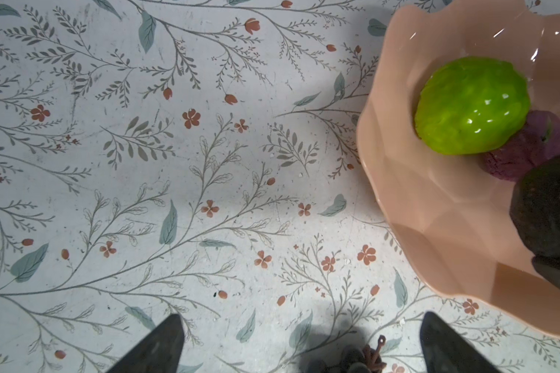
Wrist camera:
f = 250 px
| forward distance from the fingertips along the gripper's axis to the purple fruit near x=540, y=141 | 12.1 cm |
| fingertip approach distance the pink bowl near x=444, y=204 | 13.5 cm |
| the pink bowl near x=444, y=204 lateral offset from the jaws | 13.5 cm to the right |
| jaw tip to the green fruit near x=474, y=104 distance | 18.4 cm |
